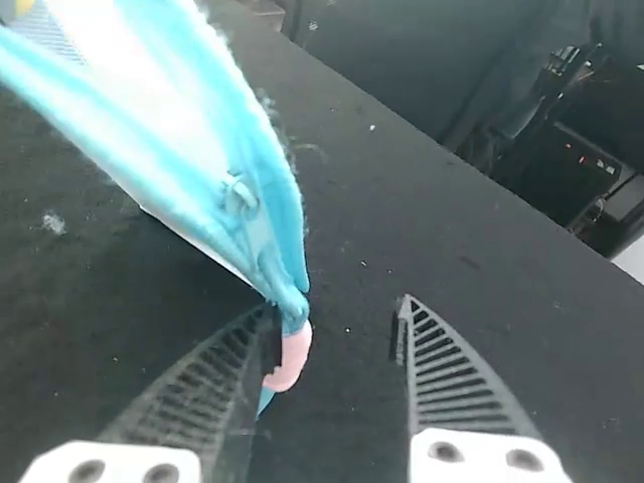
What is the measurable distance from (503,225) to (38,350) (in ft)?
1.067

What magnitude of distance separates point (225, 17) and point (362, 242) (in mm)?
309

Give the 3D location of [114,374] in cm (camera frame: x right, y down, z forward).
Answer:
(-9.2, 6.4, 20.9)

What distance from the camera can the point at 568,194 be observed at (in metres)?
1.206

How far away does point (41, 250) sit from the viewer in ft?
0.783

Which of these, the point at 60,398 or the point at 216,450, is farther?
the point at 60,398

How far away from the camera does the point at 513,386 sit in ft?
0.885

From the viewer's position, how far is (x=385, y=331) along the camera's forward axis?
0.270 meters

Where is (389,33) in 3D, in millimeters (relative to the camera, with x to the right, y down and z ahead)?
(102, -279, 636)

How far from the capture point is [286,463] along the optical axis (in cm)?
20.6

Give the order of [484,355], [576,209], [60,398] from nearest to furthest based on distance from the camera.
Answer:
[60,398] → [484,355] → [576,209]

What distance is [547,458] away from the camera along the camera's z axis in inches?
3.04

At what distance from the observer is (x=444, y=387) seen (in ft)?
0.313

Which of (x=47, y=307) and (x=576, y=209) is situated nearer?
(x=47, y=307)

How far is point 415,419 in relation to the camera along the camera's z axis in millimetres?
88

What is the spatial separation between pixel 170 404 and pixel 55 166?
23.8 cm

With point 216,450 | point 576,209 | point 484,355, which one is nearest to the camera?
point 216,450

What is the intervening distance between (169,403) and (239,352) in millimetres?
20

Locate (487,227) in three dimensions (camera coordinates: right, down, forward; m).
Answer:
(0.135, -0.006, 0.362)

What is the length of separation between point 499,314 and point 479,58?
43.7cm

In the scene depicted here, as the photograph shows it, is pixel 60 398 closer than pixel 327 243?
Yes

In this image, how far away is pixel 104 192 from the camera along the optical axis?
275 millimetres

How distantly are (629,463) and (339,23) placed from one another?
0.613 meters
